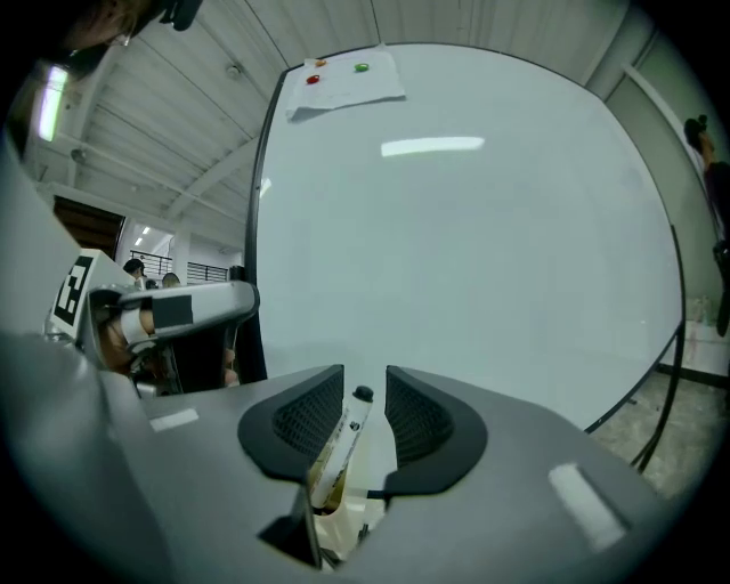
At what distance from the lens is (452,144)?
6.00 inches

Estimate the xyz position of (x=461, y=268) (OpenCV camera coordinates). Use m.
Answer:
(0.090, -0.018, 0.149)

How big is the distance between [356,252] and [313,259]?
0.046 meters

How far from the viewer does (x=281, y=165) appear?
186 mm

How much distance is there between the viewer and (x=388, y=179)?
0.535ft

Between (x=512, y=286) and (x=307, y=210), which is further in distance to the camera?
(x=307, y=210)

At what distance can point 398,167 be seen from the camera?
16.2 cm

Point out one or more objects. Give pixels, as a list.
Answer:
- white marker [341, 444]
- paper [341, 79]
- small holder [341, 521]

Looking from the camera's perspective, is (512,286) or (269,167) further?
(269,167)

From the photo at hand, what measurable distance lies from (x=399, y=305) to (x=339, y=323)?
0.061m

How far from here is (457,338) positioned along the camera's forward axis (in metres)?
0.146

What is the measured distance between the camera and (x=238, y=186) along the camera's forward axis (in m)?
1.517

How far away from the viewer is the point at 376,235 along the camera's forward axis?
0.163 m

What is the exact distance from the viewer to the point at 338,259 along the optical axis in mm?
168

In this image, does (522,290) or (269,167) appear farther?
(269,167)

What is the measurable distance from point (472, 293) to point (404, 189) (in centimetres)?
12.3

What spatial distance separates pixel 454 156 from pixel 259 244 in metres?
0.247

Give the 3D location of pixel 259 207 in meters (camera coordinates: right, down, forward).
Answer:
(-0.136, -0.104, 0.188)
